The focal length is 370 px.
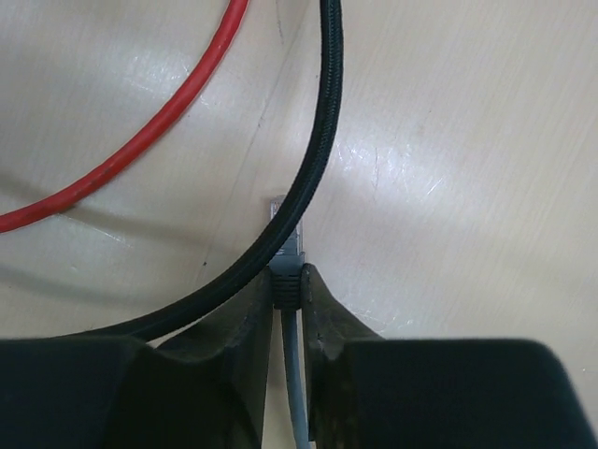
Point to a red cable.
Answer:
(177, 103)

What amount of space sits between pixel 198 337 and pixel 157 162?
0.081 m

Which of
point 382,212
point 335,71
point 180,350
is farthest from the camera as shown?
point 382,212

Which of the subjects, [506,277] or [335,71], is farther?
[506,277]

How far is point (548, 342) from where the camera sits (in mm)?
184

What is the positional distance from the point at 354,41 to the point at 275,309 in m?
0.110

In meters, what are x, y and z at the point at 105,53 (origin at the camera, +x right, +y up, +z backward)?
(-0.068, 0.060, -0.127)

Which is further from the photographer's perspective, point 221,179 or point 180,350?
point 221,179

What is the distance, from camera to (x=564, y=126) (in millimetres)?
165

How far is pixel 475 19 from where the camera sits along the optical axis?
14.9 cm

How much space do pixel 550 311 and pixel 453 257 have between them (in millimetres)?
63

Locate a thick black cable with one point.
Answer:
(313, 159)

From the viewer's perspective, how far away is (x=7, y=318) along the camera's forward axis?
0.449 ft

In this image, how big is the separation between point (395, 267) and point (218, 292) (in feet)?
0.290

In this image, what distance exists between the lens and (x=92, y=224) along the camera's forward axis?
13.6 cm

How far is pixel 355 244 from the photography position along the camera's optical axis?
156mm

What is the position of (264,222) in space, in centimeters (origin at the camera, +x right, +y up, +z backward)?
(-1.4, 0.2, -14.8)

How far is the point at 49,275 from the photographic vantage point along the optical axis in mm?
137

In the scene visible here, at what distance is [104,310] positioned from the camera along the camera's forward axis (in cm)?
14.3
